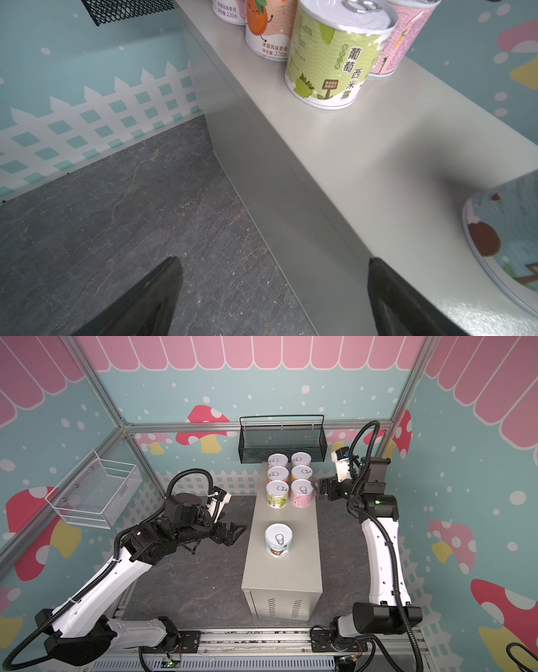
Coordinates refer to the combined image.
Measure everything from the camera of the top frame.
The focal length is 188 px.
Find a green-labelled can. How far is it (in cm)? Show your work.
Location: (328, 58)
Opposite edges: (290, 41), (377, 59)
Span in pixels = sqrt((377 - 290)^2 + (59 - 41)^2) = 89 px
Physical span: about 6.9 cm
Distance = focal length * physical span / span in pixels = 188 * 6.9 / 89 = 14.6 cm
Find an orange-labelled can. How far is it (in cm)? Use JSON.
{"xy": [268, 31], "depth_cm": 17.9}
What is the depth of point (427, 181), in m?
0.142
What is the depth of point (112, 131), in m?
0.511
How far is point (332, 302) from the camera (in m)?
0.215
